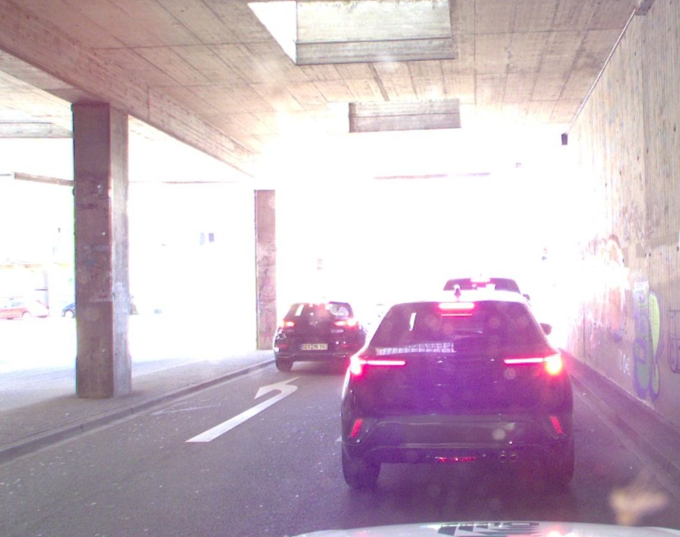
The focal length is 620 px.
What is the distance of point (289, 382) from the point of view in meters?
11.0

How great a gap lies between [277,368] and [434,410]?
29.2ft

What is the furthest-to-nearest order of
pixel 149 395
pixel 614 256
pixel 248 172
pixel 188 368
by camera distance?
pixel 248 172, pixel 188 368, pixel 149 395, pixel 614 256

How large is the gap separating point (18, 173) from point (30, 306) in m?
34.9

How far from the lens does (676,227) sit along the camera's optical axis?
225 inches

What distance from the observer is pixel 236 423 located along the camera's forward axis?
302 inches

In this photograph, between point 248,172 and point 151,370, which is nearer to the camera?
point 151,370

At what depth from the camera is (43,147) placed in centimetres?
1551

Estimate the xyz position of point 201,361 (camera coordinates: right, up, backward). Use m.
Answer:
(-2.70, -1.95, -13.92)

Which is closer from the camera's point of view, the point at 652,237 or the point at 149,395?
the point at 652,237

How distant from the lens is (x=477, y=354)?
4.31 m

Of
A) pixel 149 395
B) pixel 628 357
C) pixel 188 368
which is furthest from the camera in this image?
pixel 188 368

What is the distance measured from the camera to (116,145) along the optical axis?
31.9ft

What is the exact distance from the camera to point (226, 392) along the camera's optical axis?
9963 millimetres

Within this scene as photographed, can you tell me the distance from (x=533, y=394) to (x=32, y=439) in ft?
17.0

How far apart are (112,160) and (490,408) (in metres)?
7.13

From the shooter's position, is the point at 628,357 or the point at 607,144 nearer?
the point at 628,357

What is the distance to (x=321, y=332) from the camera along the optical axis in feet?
38.8

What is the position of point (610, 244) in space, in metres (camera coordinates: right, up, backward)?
(4.13, 0.37, -8.76)

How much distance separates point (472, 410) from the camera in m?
4.25

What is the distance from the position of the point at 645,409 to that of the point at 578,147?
20.8ft

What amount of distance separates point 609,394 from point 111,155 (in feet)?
24.9

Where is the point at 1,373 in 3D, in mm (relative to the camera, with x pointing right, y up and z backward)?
(-6898, -2245, -15144)
